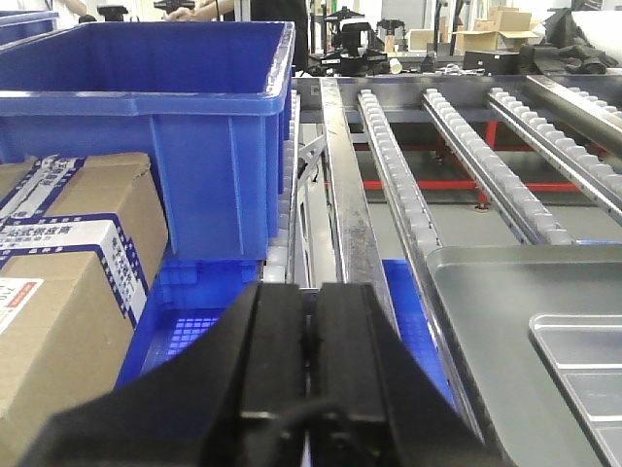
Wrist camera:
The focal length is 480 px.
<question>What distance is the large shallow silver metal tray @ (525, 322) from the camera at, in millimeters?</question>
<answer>408 mm</answer>
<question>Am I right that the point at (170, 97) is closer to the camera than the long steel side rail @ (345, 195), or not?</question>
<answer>yes</answer>
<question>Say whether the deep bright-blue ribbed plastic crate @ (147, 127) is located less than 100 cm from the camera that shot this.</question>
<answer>yes</answer>
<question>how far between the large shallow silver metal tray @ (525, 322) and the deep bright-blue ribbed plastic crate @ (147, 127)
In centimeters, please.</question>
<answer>36.2 cm</answer>
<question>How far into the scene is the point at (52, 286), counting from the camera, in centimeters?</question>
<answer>28.7 cm</answer>
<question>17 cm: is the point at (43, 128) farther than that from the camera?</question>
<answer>yes</answer>
